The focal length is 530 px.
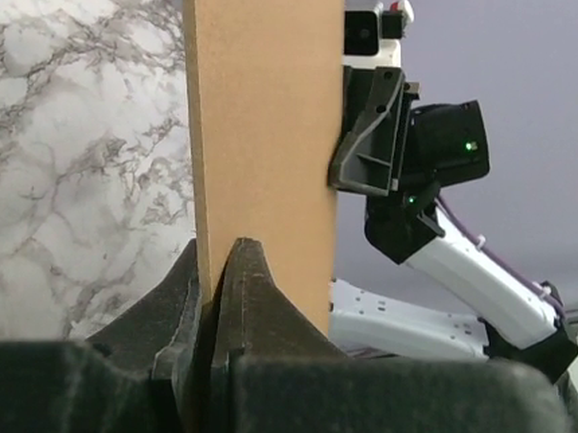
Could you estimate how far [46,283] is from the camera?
45.1 cm

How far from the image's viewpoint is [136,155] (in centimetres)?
62.5

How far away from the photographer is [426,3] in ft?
2.544

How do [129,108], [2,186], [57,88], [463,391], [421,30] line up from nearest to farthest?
[463,391] → [2,186] → [57,88] → [129,108] → [421,30]

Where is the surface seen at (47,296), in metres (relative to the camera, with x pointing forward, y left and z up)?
(0.449, 0.212, -0.070)

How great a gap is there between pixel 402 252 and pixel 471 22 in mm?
428

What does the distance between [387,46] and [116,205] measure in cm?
32.8

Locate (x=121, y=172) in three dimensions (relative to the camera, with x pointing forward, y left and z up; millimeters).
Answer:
(588, 192, 50)

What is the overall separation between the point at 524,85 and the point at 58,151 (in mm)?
652

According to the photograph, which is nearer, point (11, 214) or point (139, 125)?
point (11, 214)

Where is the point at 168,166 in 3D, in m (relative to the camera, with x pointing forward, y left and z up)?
(0.687, 0.160, 0.067)

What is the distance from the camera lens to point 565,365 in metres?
0.575

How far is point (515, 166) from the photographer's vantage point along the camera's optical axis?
0.835 metres

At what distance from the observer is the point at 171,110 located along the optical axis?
0.729 metres

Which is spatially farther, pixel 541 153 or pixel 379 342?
pixel 541 153

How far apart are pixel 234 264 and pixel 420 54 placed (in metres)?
0.762

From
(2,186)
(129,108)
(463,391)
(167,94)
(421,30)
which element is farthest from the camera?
(421,30)

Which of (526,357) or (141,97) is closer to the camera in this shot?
(526,357)

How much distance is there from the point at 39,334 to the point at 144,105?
0.341m

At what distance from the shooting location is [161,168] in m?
0.668

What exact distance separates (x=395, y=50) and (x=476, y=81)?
1.376ft

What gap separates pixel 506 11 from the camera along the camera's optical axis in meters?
0.756

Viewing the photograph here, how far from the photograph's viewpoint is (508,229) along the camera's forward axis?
34.56 inches
